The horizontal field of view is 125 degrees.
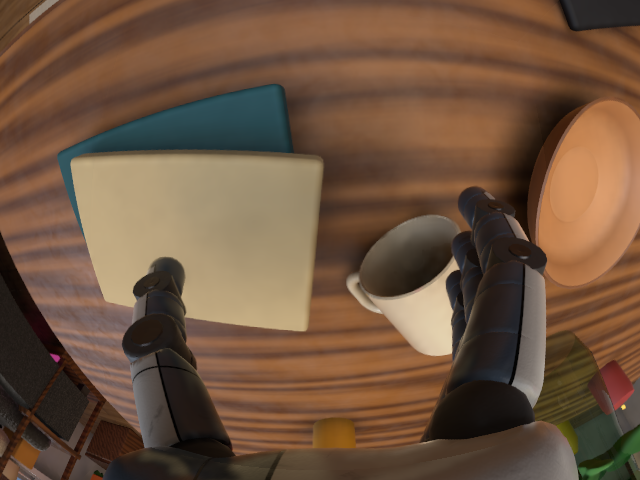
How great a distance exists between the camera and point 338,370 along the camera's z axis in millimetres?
351

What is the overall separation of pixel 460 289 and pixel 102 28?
35.0 centimetres

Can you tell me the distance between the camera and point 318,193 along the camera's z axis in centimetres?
18.0

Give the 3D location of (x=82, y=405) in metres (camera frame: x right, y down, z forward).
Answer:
(-1.315, 0.917, 1.060)

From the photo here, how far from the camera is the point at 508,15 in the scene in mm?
165

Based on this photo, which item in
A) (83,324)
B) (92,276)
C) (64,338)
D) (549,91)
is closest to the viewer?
(549,91)

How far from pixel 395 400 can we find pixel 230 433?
0.32 m

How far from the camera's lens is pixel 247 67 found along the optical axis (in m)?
0.20

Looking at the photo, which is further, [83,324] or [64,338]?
[64,338]

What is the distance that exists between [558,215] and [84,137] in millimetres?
500

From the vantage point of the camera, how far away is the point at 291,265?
0.663ft

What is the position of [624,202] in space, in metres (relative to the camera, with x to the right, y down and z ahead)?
(0.359, -0.044, 0.209)

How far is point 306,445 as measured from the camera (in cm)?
46.7

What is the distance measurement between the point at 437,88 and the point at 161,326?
0.24 meters

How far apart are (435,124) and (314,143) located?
0.10 m

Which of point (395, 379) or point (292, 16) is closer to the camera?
point (292, 16)

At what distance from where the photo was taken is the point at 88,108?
20.2cm

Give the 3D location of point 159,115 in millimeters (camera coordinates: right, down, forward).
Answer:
(-116, -90, 177)

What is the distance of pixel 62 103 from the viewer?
196 mm

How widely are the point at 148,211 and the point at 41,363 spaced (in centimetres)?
154.9

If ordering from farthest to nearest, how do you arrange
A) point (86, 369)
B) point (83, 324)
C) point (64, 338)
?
point (86, 369), point (64, 338), point (83, 324)

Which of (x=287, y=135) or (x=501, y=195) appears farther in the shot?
(x=501, y=195)

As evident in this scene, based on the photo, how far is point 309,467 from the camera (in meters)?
0.03
